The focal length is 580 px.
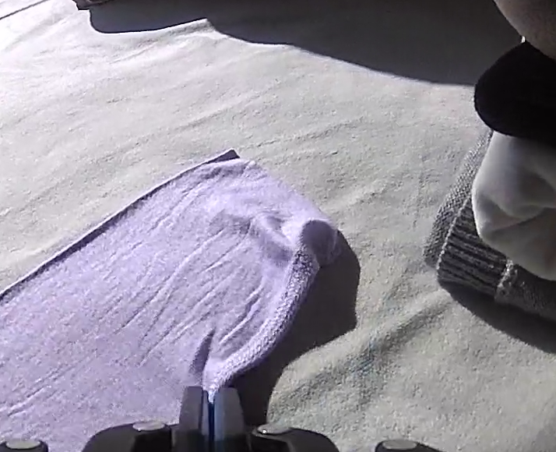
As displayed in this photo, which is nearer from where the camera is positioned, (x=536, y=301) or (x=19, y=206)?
(x=536, y=301)

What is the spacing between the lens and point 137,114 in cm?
34.6

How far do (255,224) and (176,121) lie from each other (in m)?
0.118

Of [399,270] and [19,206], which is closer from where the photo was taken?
[399,270]

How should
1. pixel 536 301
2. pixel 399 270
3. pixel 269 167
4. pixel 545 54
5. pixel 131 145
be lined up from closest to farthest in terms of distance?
pixel 545 54 → pixel 536 301 → pixel 399 270 → pixel 269 167 → pixel 131 145

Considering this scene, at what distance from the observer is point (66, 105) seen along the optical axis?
386 millimetres

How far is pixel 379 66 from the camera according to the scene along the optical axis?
339mm

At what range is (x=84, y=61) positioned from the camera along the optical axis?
0.462 metres

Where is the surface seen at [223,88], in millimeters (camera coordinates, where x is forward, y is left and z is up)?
(350, 33, 85)

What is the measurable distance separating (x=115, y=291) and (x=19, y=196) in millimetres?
117

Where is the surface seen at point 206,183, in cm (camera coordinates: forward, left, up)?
(26.5, 3.3, 2.0)

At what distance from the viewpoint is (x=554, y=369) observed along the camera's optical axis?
158 mm

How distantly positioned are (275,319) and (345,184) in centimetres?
8.1

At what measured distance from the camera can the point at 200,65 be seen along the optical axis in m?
0.389

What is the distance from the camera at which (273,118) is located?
30.6 centimetres

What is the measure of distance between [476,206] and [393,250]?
0.153ft

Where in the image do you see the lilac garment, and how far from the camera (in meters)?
(130, 289), 0.217 meters

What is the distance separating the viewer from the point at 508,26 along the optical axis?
1.180ft
